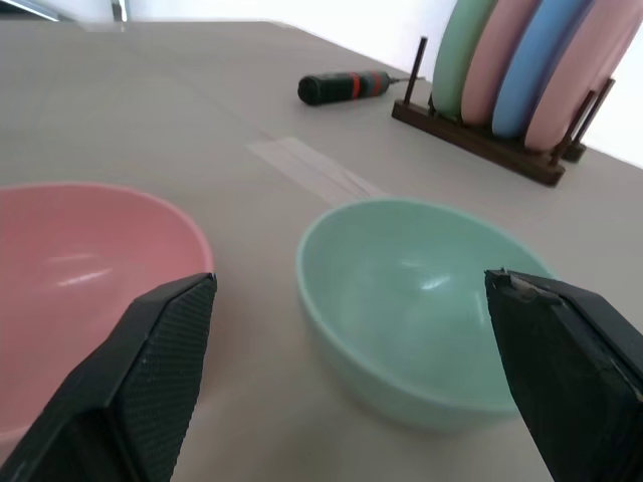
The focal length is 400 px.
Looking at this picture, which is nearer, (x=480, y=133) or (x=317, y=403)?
(x=317, y=403)

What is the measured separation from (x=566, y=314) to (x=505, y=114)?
0.405m

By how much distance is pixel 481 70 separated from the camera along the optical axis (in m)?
0.399

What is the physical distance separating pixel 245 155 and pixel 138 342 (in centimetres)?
31.9

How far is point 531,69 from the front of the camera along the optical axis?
1.222 ft

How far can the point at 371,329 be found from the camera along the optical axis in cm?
21.6

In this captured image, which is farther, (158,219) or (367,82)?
(367,82)

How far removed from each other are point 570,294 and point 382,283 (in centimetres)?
16.2

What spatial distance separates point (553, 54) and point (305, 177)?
25.5 cm

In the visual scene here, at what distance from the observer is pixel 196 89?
48.5cm

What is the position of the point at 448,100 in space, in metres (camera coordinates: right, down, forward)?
(0.150, -0.159, 0.449)

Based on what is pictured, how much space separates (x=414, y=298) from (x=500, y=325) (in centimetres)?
14.1

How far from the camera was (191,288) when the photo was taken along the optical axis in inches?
3.36

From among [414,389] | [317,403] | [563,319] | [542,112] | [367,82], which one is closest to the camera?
[563,319]

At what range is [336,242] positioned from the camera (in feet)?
0.698

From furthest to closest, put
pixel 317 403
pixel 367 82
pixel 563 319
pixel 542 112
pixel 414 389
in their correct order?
pixel 367 82 → pixel 542 112 → pixel 317 403 → pixel 414 389 → pixel 563 319

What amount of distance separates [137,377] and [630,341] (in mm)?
77

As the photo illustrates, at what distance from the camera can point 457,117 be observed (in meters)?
0.463

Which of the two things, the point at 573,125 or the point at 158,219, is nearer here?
the point at 158,219

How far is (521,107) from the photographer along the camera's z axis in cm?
40.2

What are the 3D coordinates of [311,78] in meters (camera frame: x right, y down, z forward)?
(-0.005, -0.195, 0.476)

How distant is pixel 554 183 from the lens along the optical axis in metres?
0.422

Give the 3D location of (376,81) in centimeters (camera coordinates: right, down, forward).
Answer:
(8.1, -21.5, 53.5)
